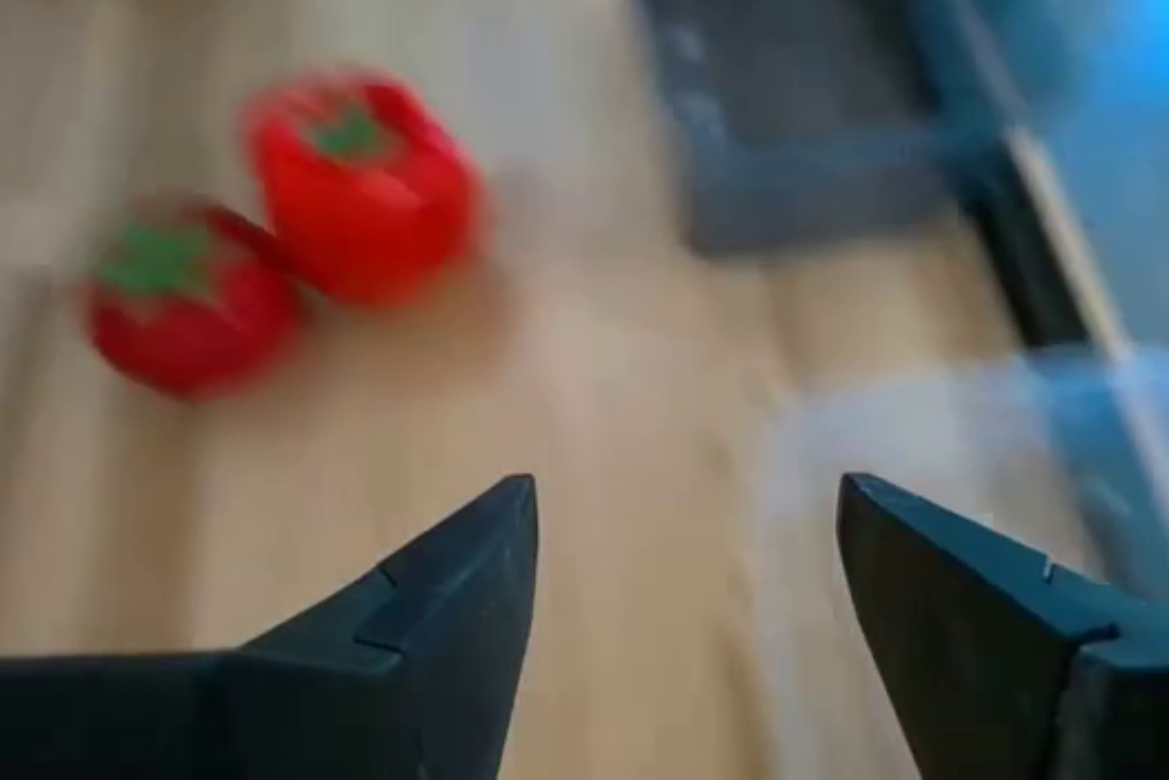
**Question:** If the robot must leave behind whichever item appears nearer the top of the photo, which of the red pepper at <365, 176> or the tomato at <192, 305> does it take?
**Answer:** the tomato

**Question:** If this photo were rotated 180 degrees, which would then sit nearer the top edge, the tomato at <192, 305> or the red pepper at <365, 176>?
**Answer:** the tomato

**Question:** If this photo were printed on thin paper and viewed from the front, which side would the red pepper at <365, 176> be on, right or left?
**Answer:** left

